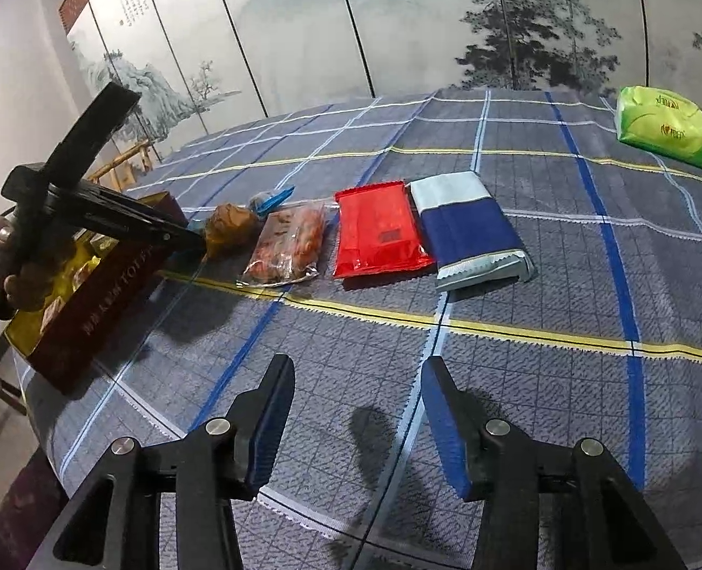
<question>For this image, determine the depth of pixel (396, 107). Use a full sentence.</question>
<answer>From the lens, pixel (396, 107) is about 0.480 meters away.</answer>
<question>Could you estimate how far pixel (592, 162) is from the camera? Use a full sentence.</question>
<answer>Relative to the camera, pixel (592, 162) sits at a depth of 0.238 meters.</answer>
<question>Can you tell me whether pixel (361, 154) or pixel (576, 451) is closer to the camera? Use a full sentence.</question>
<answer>Of pixel (576, 451) and pixel (361, 154), the one nearer the lens is pixel (576, 451).</answer>
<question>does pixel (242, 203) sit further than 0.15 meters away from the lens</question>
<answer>yep</answer>
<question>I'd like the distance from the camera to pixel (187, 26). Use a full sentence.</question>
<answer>The camera is separated from pixel (187, 26) by 1.037 meters.</answer>
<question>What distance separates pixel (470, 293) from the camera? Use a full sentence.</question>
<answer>The picture puts pixel (470, 293) at a depth of 0.175 meters.</answer>
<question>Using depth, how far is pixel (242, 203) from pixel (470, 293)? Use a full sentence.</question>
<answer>The direct distance between pixel (242, 203) and pixel (470, 293) works out to 0.271 meters.</answer>
